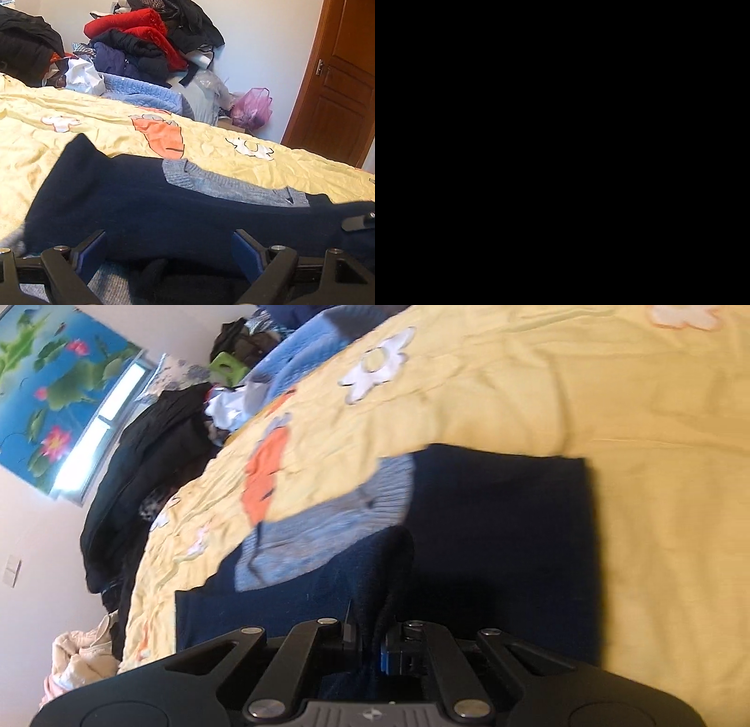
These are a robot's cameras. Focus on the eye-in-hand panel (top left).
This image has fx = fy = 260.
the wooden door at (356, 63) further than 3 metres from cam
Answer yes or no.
no
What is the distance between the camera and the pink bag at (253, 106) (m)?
1.89 metres
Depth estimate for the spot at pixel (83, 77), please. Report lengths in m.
0.66 metres
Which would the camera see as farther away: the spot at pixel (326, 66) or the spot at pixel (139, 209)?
the spot at pixel (326, 66)
